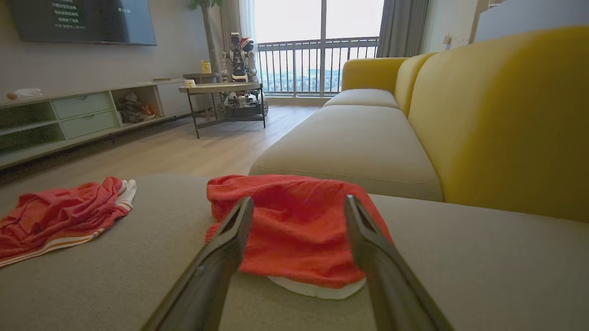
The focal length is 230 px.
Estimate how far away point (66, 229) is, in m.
0.32
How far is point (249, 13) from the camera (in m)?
3.13
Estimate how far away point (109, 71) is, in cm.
200.5
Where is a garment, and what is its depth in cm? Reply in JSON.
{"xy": [294, 230], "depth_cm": 25.5}
